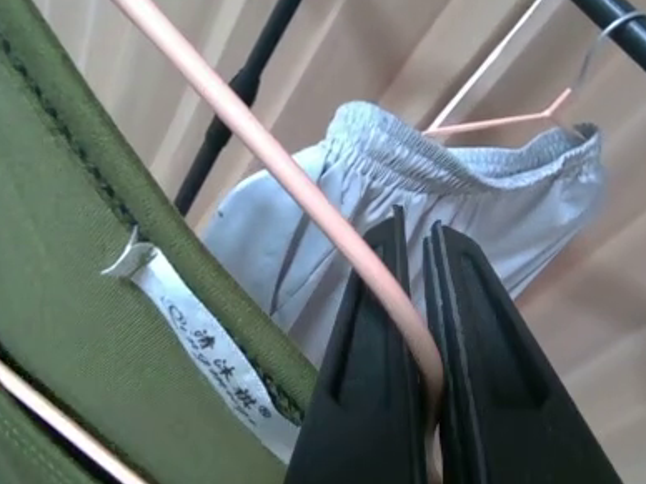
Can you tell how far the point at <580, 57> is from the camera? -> 57.0 cm.
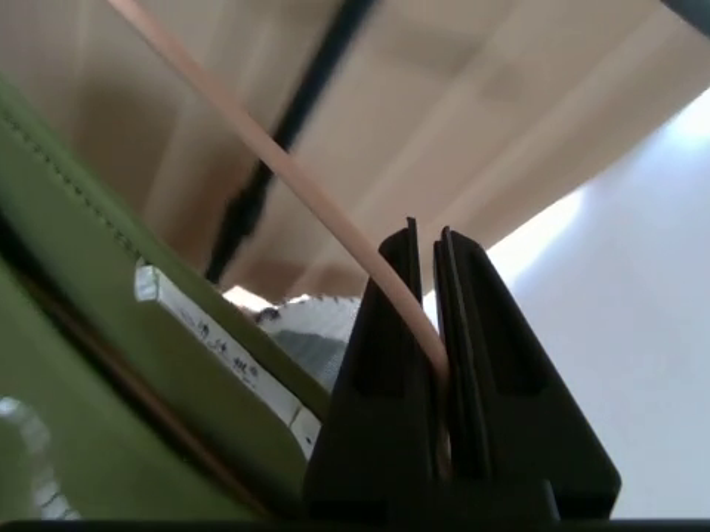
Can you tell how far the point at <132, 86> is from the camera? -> 68.2 cm.
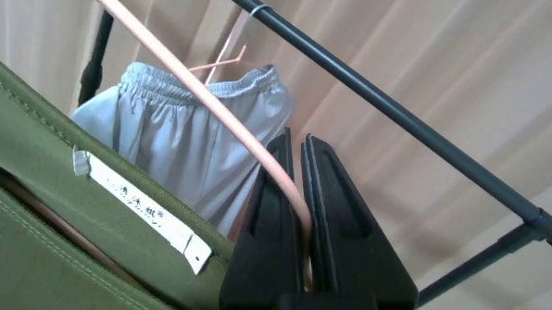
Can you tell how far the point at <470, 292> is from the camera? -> 84.0 cm.
